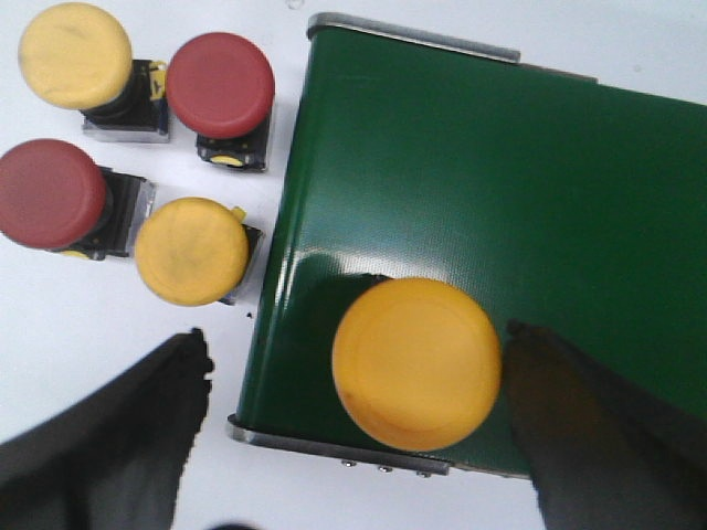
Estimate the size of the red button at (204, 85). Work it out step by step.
True span ≈ 3.7 cm
Opposite edges: (167, 85), (274, 85)
Span in the image = 274 - 167 = 107 px
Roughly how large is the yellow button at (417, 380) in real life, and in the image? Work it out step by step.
True span ≈ 3.8 cm
Opposite edges: (417, 278), (417, 449)
Span in the image = 449 - 278 = 171 px
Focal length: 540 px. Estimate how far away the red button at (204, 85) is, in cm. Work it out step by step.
Depth = focal length × true span / span in the image = 540 × 3.7 / 107 = 18.7 cm
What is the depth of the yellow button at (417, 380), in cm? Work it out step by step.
Depth = focal length × true span / span in the image = 540 × 3.8 / 171 = 12.0 cm
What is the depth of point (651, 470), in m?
0.069
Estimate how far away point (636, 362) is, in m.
0.205
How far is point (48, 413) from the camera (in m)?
0.250
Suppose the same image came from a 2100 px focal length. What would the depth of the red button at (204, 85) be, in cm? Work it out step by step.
Depth = focal length × true span / span in the image = 2100 × 3.7 / 107 = 72.6 cm
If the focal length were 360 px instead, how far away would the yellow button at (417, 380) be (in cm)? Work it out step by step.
Depth = focal length × true span / span in the image = 360 × 3.8 / 171 = 8.0 cm
